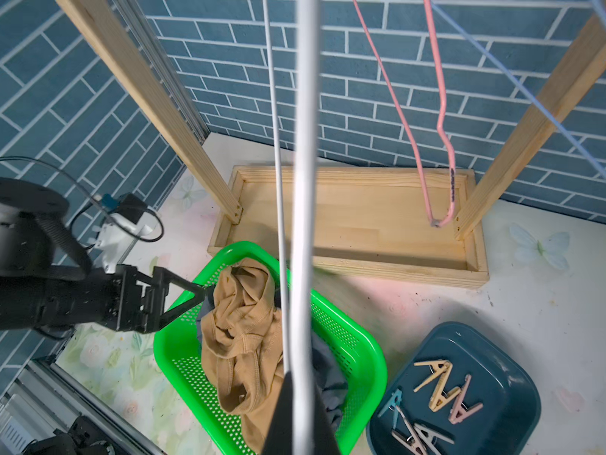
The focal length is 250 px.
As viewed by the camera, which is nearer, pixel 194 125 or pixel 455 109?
pixel 455 109

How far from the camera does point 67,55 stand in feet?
1.636

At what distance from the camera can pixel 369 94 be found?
53.8 cm

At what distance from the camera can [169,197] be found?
2.400 ft

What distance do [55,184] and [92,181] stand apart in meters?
0.074

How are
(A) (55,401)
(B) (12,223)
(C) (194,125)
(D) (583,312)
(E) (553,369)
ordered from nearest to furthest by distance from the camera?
(B) (12,223) < (E) (553,369) < (D) (583,312) < (A) (55,401) < (C) (194,125)

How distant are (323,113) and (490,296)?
50.4 cm

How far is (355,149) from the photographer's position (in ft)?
2.213

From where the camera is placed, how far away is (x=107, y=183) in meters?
0.633

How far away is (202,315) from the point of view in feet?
1.611

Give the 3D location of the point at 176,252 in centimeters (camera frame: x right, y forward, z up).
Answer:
(-32.7, 64.6, -6.2)

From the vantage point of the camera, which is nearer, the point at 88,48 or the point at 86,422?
the point at 86,422

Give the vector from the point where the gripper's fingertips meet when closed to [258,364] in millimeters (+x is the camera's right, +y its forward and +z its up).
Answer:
(-67, 305, -149)

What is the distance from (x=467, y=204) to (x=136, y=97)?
1.922 ft

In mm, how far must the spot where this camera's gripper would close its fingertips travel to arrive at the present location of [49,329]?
276

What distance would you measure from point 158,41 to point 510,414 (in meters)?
1.007

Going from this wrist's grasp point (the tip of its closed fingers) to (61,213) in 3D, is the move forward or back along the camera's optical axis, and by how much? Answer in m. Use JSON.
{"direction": "forward", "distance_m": 0.114}

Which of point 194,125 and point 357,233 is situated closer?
point 357,233

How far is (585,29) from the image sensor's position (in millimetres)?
273

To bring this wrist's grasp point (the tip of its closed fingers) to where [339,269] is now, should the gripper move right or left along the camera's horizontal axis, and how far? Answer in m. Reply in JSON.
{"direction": "right", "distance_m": 0.079}

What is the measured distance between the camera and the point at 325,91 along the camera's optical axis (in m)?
0.569

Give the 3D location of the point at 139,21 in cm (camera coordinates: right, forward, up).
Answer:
(-37.8, 58.8, 44.2)

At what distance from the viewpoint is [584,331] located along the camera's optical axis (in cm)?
46.0

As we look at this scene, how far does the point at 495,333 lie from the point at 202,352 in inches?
21.01

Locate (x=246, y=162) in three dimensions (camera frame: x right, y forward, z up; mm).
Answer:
(-168, 755, 178)

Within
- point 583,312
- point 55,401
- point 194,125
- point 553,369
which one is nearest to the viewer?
point 553,369

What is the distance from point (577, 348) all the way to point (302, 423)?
2.047ft
